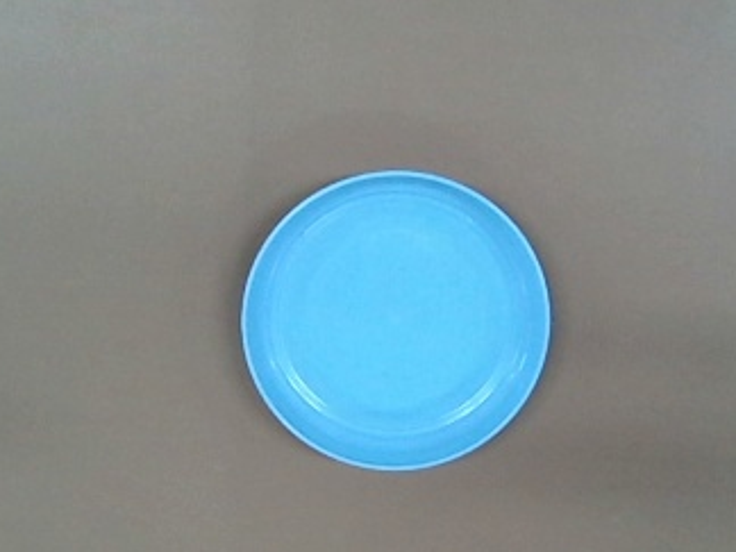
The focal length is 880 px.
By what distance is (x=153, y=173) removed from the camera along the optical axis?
1.870 ft

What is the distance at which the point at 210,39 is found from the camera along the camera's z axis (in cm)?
55.4

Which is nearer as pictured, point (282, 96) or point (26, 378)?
point (282, 96)

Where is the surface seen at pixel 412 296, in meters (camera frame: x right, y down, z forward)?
(0.030, 0.014, 0.580)

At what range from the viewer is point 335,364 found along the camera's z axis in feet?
1.928

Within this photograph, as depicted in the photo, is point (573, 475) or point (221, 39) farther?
point (573, 475)

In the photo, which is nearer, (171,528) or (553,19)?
(553,19)

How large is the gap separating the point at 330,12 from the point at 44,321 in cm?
27.3

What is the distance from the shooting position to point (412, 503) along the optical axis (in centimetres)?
61.0

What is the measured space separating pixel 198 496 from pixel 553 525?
0.823ft

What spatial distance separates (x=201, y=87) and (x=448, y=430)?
0.274 metres

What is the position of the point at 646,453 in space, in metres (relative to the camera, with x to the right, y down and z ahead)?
(0.195, 0.124, 0.601)

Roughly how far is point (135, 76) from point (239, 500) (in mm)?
291

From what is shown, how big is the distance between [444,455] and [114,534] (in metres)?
0.241

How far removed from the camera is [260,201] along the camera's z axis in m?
0.572

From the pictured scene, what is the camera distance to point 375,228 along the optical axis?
57.1 cm

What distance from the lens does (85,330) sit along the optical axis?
0.589 m

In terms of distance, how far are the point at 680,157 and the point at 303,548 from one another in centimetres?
37.0

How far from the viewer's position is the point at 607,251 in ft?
1.887

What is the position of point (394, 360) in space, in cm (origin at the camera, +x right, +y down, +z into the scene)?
(1.8, 5.7, 58.8)

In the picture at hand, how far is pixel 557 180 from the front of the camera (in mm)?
567
